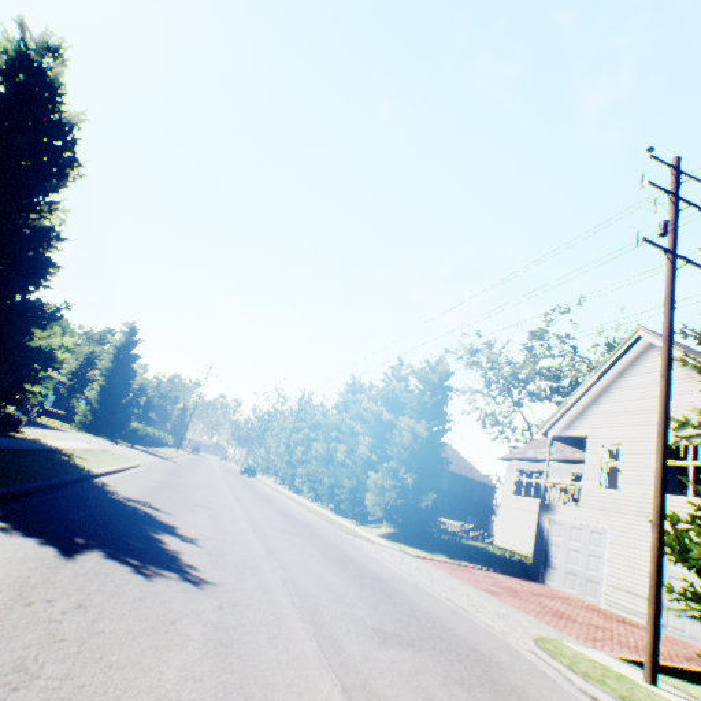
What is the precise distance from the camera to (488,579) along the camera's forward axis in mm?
17652

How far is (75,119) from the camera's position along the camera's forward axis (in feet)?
53.9

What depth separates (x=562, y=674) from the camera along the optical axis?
23.5 ft

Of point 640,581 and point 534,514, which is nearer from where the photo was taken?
point 640,581

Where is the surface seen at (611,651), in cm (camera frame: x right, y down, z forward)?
(609, 705, 1092)

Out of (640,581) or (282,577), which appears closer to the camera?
(282,577)

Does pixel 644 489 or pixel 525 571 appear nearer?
pixel 644 489

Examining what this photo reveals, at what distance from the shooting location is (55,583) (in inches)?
161

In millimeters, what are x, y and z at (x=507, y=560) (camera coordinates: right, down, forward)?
(7607, 10290, 22339)

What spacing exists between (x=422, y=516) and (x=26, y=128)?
987 inches

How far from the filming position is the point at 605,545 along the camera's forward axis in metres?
18.1

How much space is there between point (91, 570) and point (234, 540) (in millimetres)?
4805

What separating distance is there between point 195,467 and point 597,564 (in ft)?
89.6

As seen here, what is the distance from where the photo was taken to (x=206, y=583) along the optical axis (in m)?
5.64

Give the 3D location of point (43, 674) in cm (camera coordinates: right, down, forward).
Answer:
(-192, 202, 271)

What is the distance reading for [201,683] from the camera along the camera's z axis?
324 centimetres

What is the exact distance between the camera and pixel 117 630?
11.8 ft

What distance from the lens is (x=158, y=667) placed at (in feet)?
10.7

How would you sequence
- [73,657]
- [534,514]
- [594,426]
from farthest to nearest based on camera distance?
1. [534,514]
2. [594,426]
3. [73,657]

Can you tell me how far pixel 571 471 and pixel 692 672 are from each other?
58.2 ft

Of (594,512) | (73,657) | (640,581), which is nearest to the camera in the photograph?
(73,657)

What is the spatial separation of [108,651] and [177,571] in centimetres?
265

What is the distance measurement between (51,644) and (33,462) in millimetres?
8829
